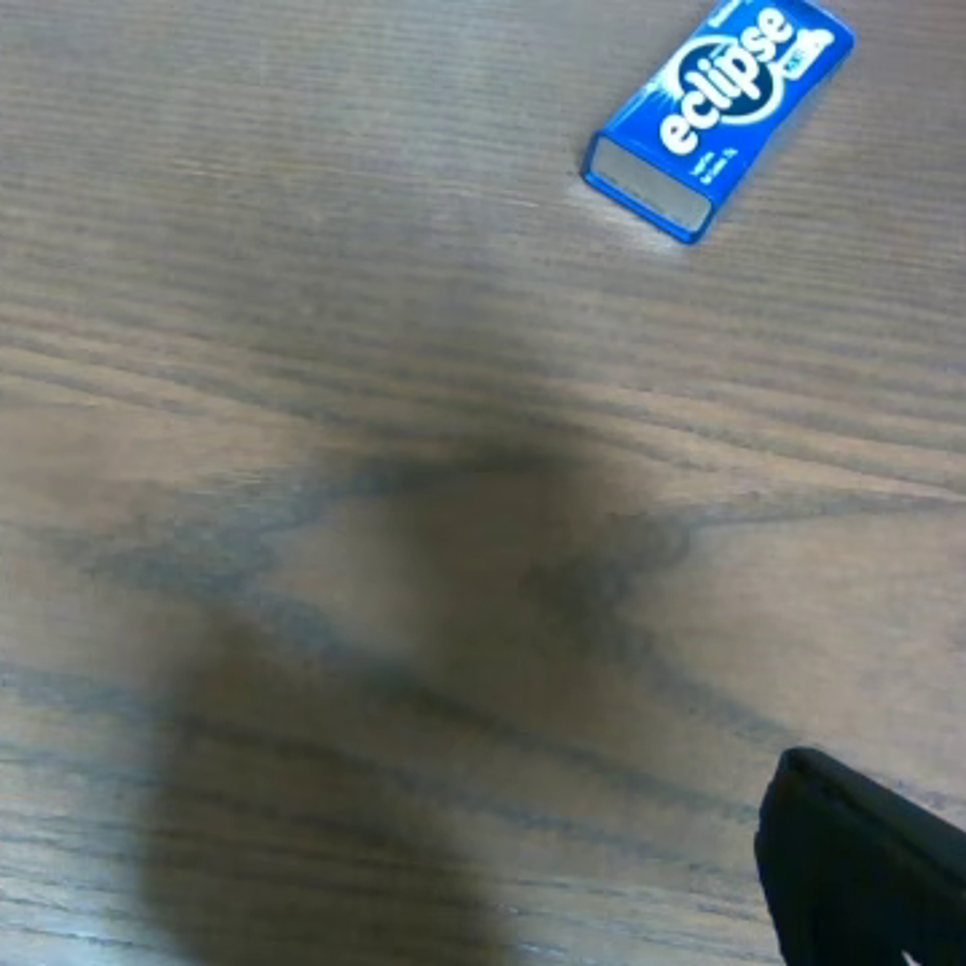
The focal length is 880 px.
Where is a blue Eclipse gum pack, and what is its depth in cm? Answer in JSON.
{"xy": [672, 156], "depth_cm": 22.6}
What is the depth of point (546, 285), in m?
0.236
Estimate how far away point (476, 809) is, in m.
0.188
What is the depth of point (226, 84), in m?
0.263
